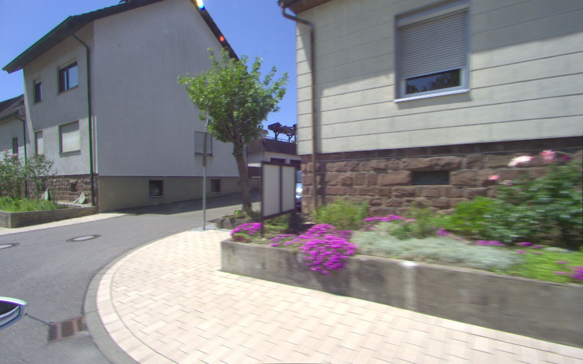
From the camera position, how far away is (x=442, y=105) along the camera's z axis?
513 cm

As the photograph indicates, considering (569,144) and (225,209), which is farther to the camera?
(225,209)

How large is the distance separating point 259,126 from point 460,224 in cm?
719

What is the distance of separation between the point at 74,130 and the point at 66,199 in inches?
128

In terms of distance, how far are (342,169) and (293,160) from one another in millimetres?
23572

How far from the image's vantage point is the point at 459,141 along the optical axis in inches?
197

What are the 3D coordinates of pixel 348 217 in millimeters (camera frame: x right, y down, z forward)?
(856, 442, 4548)

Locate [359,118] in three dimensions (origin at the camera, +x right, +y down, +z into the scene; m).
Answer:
(1.35, -1.32, 5.93)

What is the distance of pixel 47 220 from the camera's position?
435 inches

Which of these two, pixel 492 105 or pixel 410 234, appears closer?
pixel 410 234

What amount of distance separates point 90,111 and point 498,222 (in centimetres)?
1469

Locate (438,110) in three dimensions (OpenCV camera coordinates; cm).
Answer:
(253, -129, 516)

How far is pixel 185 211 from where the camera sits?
12.0m

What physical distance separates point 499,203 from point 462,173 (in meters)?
1.20

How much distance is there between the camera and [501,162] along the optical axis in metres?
4.72

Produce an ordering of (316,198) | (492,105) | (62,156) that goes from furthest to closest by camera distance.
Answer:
(62,156) → (316,198) → (492,105)

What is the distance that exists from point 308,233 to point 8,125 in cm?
2381

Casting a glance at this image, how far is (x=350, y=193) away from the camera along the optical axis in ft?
20.2

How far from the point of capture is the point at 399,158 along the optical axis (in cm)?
560

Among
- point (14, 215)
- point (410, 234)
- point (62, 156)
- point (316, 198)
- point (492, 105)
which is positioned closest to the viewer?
point (410, 234)

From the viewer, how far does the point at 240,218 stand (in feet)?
26.3

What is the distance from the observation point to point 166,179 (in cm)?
1493
